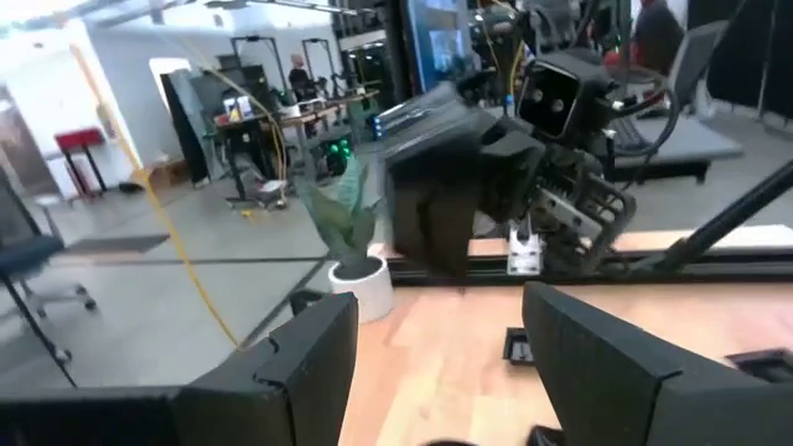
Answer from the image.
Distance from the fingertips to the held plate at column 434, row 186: 15 centimeters.
